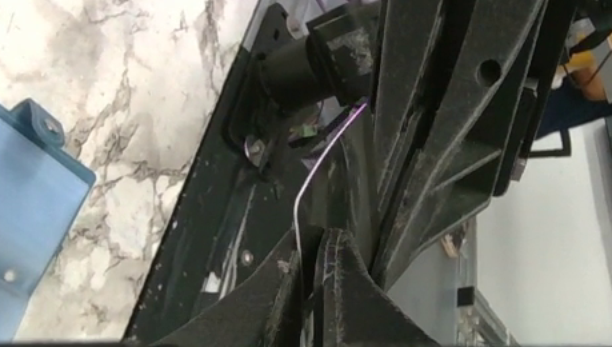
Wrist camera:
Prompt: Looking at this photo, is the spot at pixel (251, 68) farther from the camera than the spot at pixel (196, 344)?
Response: Yes.

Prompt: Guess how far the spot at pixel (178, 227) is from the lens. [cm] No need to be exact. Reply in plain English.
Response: The depth at the spot at pixel (178, 227) is 43 cm.

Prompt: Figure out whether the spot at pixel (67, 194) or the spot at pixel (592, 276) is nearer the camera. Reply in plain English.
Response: Of the two, the spot at pixel (592, 276) and the spot at pixel (67, 194), the one nearest the camera is the spot at pixel (67, 194).

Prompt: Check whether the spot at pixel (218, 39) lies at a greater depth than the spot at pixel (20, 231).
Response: Yes.

